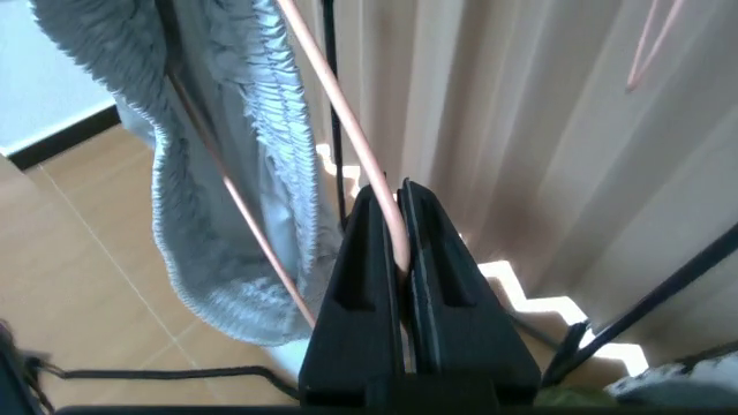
**delta depth the point at (x=141, y=197) vs the point at (x=490, y=193) in centimeters? Format: JSON**
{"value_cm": 41.3}

**How far off is the point at (x=134, y=363) from whoever took this picture in centimeters? Format: JSON**
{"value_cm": 100.3}

**Let me know the depth of the point at (x=546, y=226). (Unit: centimeters) Format: JSON**
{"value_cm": 88.9}

**Does the point at (x=55, y=142) appear deeper in the image than the point at (x=50, y=310)? Format: JSON**
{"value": true}

**I want to know how far the point at (x=368, y=68) is from the camera. (Unit: centimeters) Format: JSON**
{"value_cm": 89.4}

**Checking: how far is the point at (x=50, y=310) from the point at (x=55, y=142) in centimeters? Format: JSON**
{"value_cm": 74.2}

